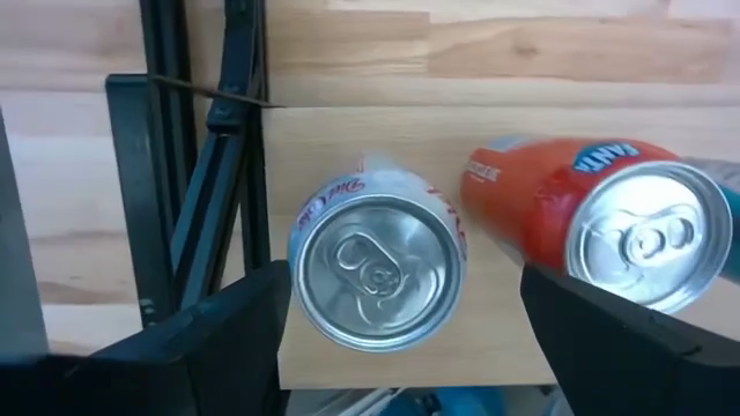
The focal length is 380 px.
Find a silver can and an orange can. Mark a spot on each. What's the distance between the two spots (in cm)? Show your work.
Silver can: at (378, 252), depth ~ 11.9 cm
Orange can: at (607, 213), depth ~ 11.9 cm
Offset in the image plane ~ 7.4 cm
Depth offset = 11.9 - 11.9 = 0.0 cm
Straight-line distance = sqrt(offset in the image plane**2 + depth offset**2) = sqrt(7.4**2 + 0.0**2) = 7.4 cm
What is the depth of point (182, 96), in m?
0.249
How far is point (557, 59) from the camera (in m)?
0.265
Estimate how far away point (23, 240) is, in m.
0.289
